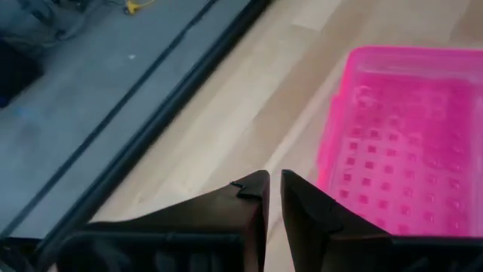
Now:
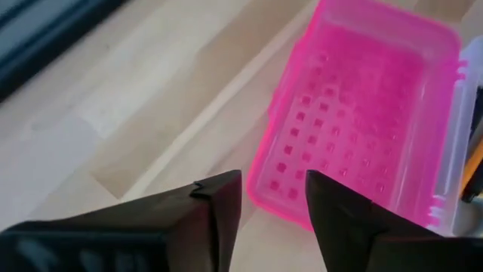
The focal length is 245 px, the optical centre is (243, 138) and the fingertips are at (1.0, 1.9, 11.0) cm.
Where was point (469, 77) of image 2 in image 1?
out of view
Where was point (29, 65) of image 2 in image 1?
[133, 156]
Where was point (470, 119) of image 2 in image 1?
out of view
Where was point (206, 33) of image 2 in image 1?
[257, 103]
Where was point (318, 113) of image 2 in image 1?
[367, 156]
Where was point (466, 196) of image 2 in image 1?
out of view
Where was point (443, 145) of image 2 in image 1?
out of view
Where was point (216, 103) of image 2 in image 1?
[272, 161]
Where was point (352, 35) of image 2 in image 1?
[388, 78]
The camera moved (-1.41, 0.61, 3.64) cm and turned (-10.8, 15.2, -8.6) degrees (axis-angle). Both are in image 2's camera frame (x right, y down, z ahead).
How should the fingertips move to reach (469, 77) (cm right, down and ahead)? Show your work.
Same point in image 1: out of view, so can't triangulate
Depth by eye ≈ 20.7 cm
Right of the camera ≈ 19.3 cm
Down from the camera ≈ -5.2 cm
From the fingertips = (right, down, depth) - fingertips = (19.3, -5.2, 20.7) - (1.0, 1.9, 11.0) = (18.3, -7.1, 9.7) cm
Between the fingers? no
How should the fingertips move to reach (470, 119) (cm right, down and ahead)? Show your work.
Same point in image 1: out of view, so can't triangulate
Depth by eye ≈ 19.7 cm
Right of the camera ≈ 18.5 cm
Down from the camera ≈ -1.6 cm
From the fingertips = (right, down, depth) - fingertips = (18.5, -1.6, 19.7) - (1.0, 1.9, 11.0) = (17.5, -3.5, 8.7) cm
Between the fingers? no
